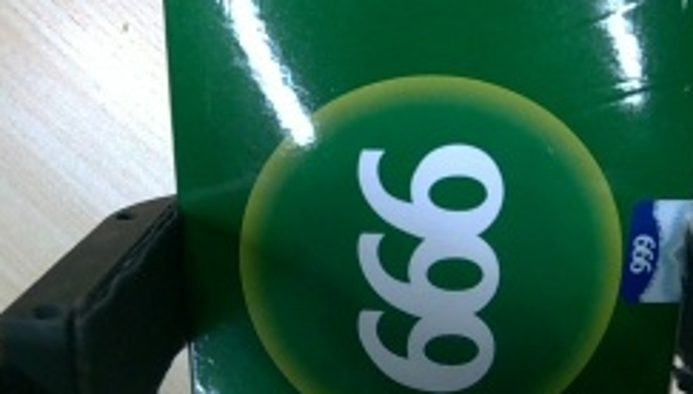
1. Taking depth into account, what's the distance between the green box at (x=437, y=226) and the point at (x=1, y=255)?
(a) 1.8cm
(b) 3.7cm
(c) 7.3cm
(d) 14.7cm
d
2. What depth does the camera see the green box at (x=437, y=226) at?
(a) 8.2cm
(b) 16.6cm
a
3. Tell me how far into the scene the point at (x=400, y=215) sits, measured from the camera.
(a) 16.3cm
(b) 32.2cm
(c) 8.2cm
c
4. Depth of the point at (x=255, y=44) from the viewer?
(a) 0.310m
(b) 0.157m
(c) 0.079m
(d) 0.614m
c
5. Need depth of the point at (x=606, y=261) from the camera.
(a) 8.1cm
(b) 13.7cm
a
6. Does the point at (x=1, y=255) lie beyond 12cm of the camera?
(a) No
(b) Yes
b
